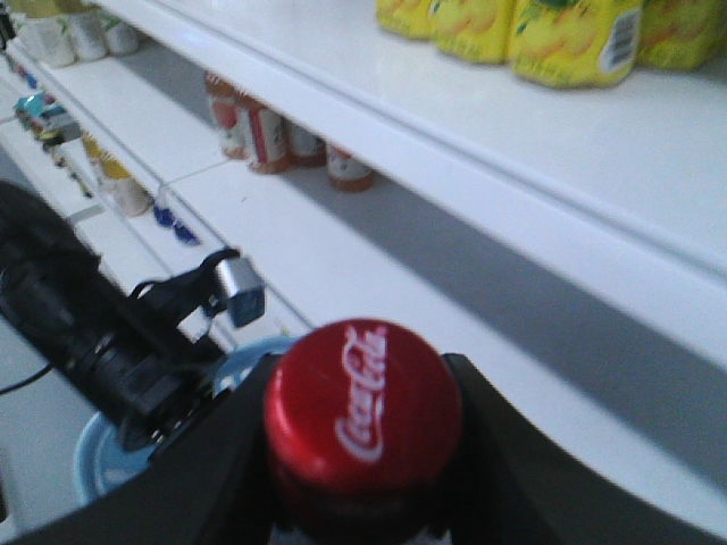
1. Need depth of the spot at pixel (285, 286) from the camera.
25.9 inches
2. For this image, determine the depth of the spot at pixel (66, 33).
40.5 inches
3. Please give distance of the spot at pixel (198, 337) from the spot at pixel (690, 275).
10.7 inches
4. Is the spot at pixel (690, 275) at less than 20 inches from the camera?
yes
